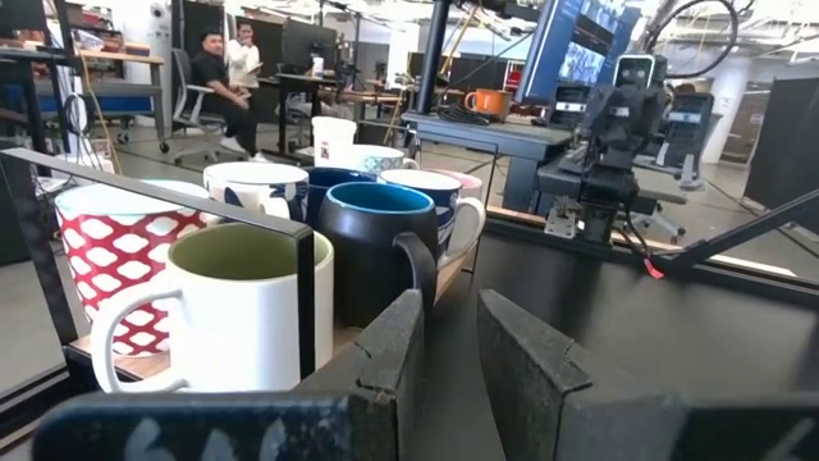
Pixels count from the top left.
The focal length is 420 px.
> What lateral correction lines the TCP up with the red-print mug in meters?
left by 0.185
> How far left or right of the fingertips is the handle seen at (149,292) in meters?
left by 0.150
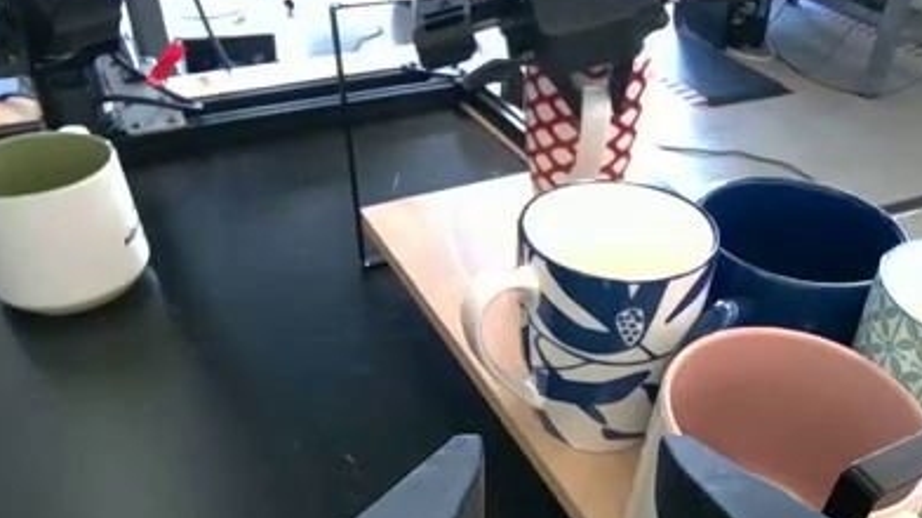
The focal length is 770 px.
> What lateral correction lines the TCP up with the white handle seen at (490,283) in meters?
left by 0.019
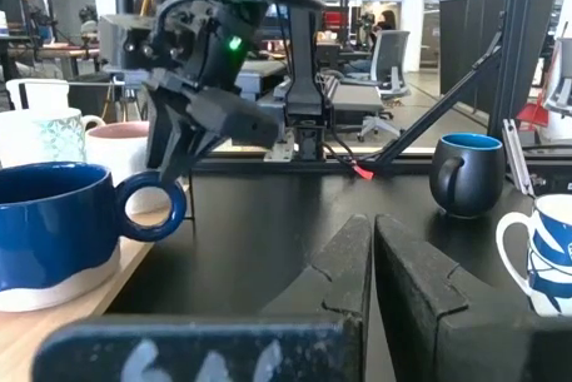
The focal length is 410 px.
> What lateral correction lines the TCP up with the dark blue mug seen at (35,214) in meters?
left by 0.217
